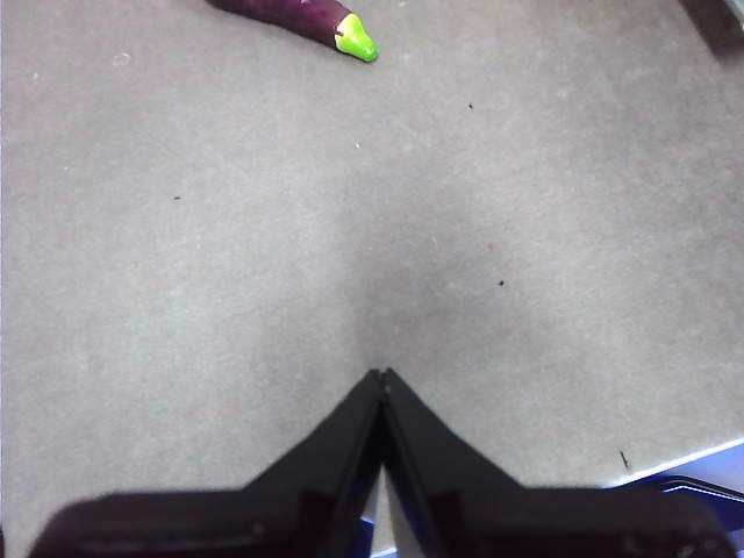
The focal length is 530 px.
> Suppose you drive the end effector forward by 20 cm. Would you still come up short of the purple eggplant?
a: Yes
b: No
a
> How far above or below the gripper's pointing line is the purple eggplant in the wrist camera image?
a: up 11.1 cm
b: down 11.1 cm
a
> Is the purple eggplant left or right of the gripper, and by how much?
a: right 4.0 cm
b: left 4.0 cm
b
